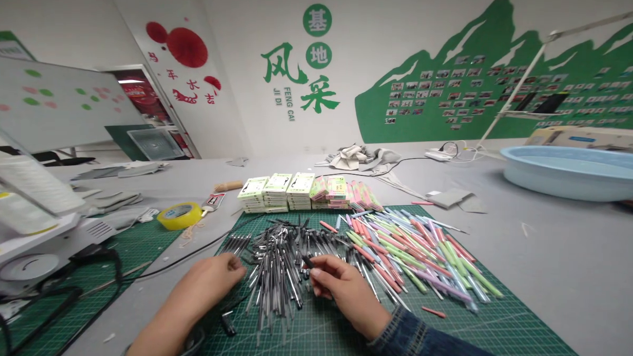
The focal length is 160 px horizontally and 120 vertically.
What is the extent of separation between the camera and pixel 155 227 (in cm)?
55.1

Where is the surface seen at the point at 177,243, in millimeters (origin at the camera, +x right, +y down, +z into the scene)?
(-404, 252, 467)

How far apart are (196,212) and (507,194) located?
3.659 ft

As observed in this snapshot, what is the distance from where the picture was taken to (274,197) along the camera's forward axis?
529mm

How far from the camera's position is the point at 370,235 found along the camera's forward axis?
42.9 centimetres

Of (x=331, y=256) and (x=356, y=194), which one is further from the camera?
(x=356, y=194)

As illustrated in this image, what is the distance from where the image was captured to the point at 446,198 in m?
0.58

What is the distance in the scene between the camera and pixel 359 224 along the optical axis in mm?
472

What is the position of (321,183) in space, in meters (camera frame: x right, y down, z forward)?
(0.017, 0.026, 0.574)

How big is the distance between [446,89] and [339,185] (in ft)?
11.08

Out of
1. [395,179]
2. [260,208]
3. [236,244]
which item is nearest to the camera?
[236,244]

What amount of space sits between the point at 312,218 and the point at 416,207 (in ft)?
1.18

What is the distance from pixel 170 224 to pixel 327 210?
1.682ft

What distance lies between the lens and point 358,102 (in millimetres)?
2768

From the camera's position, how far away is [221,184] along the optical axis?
753mm

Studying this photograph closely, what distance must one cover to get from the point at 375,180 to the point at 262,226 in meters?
0.53

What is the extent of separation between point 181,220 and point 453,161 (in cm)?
132.8

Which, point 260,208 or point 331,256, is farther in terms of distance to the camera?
point 260,208

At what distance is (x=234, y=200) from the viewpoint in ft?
2.20

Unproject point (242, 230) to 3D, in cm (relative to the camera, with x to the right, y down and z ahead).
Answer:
(-22.4, 21.1, 49.1)

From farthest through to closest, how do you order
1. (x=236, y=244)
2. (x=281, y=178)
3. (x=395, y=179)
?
(x=395, y=179), (x=281, y=178), (x=236, y=244)

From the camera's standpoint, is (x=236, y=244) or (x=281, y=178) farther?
(x=281, y=178)

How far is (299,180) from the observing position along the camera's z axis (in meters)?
0.59
